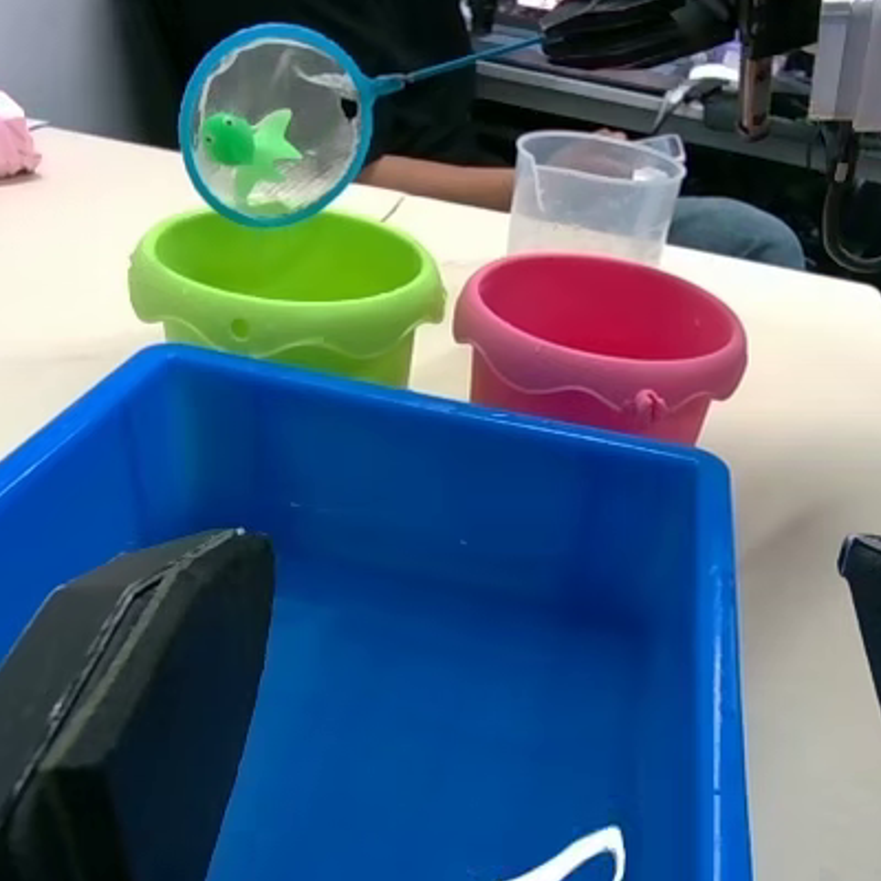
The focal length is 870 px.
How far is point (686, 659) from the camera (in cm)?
23.8
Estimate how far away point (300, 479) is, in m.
0.33
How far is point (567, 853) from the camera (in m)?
0.24
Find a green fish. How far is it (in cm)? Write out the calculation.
Pixel: (241, 148)
Endpoints: (221, 164), (289, 119)
Size in pixels = √((289 − 221)² + (164 − 119)²) = 82 px
True size ≈ 3.3 cm
Distance from the camera = focal length × true size ÷ size in pixels = 870 × 3.3 ÷ 82 = 35.0 cm
